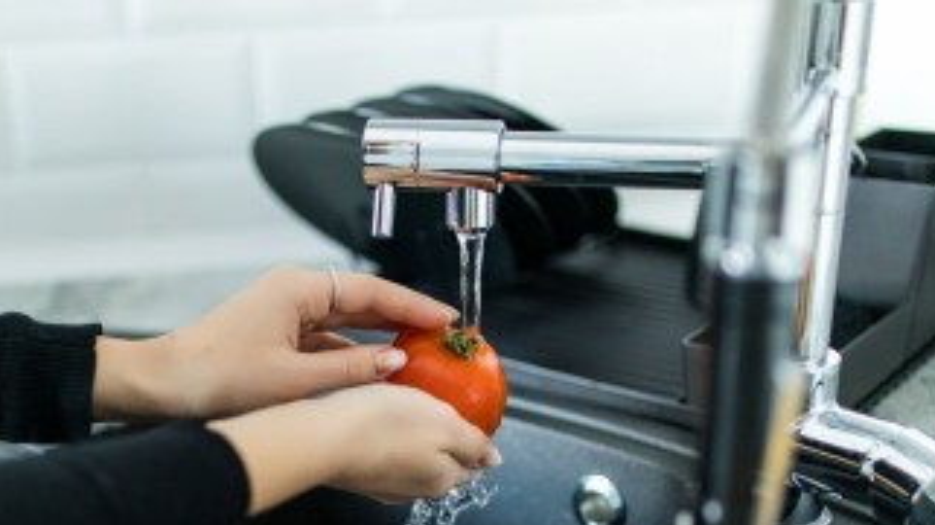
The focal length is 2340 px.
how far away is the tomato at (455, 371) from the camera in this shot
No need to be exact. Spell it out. one hundred twenty-four centimetres
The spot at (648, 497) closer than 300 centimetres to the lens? yes
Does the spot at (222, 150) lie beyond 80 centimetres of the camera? yes
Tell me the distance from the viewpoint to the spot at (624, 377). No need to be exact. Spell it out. one hundred forty-two centimetres
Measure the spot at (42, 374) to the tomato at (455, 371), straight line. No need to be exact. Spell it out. twenty-three centimetres
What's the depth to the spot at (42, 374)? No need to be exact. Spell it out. one hundred twenty-seven centimetres
